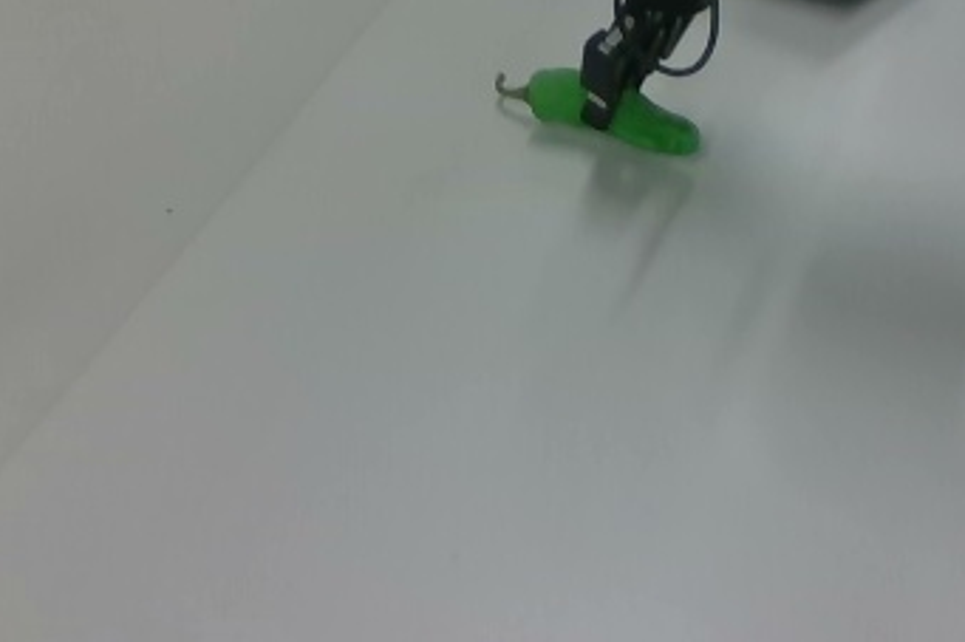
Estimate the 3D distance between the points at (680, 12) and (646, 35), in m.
0.038
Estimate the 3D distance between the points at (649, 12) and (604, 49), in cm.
4.1
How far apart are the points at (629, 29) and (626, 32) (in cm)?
0.3
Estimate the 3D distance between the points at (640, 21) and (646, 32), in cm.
2.0
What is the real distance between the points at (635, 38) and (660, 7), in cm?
3.2
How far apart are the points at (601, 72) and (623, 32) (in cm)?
3.3
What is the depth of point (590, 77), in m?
1.252
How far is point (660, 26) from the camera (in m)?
1.230
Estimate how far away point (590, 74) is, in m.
1.249
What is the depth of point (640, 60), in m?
1.244
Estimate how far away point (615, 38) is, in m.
1.211
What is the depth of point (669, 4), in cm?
119.7
